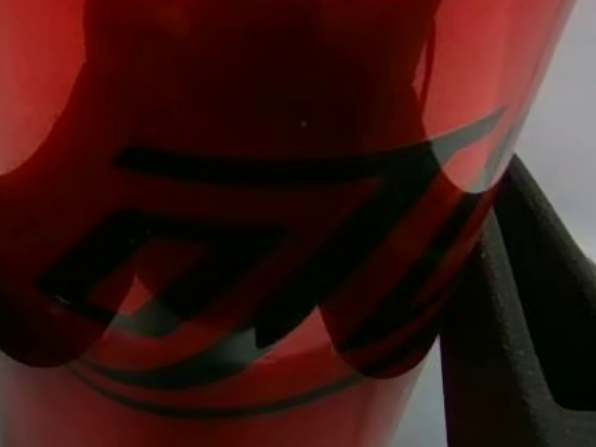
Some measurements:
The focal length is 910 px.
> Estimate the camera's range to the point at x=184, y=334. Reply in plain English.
3.8 in or so.
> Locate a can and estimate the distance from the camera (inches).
x=263, y=3, 2.9 in
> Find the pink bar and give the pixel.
I can't answer that: there isn't a pink bar in the photo.
